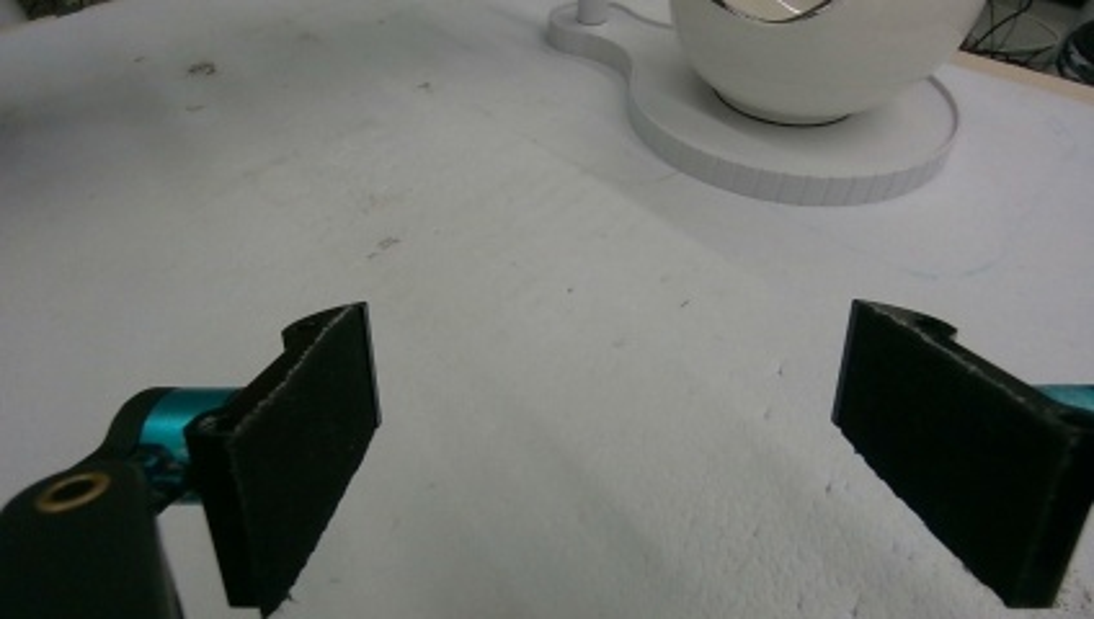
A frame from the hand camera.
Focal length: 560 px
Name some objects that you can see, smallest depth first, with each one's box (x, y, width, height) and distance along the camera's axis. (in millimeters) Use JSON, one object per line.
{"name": "white bowl", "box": [671, 0, 312, 124], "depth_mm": 233}
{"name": "white plastic stand", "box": [547, 5, 413, 201], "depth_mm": 258}

